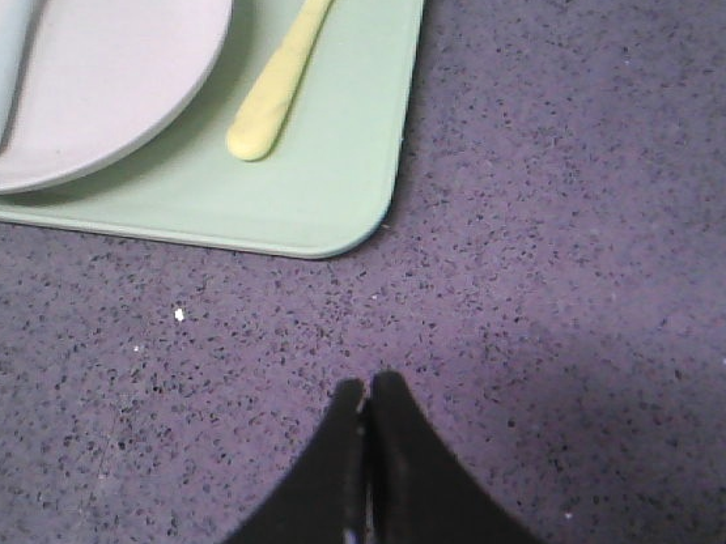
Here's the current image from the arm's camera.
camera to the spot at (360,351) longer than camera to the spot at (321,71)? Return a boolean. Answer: false
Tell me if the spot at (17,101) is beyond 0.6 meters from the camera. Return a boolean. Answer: false
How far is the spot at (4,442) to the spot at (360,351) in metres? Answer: 0.145 meters
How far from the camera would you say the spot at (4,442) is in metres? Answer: 0.260 meters
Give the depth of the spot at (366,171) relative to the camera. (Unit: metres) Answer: 0.289 meters
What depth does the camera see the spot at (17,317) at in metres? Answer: 0.279 meters
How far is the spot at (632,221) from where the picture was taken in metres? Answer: 0.276 meters
